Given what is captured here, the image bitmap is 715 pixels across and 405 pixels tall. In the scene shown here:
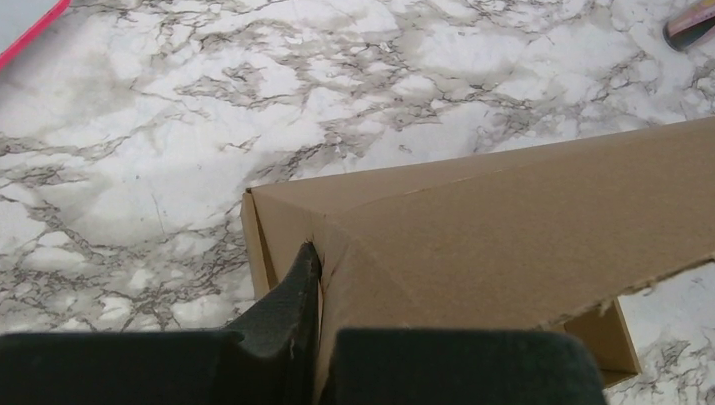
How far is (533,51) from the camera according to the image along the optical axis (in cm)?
46.7

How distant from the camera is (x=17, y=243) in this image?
0.916 feet

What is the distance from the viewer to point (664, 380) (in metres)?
0.40

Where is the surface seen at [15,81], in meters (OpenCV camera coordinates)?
(-0.246, -0.087, 0.305)

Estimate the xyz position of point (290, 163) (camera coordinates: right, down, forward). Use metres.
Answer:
(-0.054, -0.032, 0.350)

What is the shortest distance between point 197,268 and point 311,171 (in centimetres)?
11.5

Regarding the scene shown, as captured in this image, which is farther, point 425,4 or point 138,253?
point 425,4

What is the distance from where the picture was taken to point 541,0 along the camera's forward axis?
492mm

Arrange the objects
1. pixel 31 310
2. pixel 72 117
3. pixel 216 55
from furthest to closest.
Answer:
pixel 216 55 → pixel 72 117 → pixel 31 310

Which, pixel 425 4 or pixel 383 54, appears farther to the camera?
pixel 425 4

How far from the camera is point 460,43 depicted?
0.44 m

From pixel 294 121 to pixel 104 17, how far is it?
6.66 inches

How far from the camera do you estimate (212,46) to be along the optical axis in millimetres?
357

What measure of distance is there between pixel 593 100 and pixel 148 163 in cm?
44.9

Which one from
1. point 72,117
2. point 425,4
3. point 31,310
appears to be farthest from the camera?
point 425,4

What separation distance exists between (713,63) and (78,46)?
2.344 ft

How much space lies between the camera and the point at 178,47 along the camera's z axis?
0.35 m

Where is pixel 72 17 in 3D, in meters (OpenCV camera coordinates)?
(-0.221, -0.143, 0.329)

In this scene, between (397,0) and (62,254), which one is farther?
(397,0)

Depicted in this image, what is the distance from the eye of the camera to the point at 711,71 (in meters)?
0.55

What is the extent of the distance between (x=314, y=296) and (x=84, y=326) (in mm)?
251

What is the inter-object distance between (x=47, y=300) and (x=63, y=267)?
0.02 m

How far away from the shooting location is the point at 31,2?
286 mm
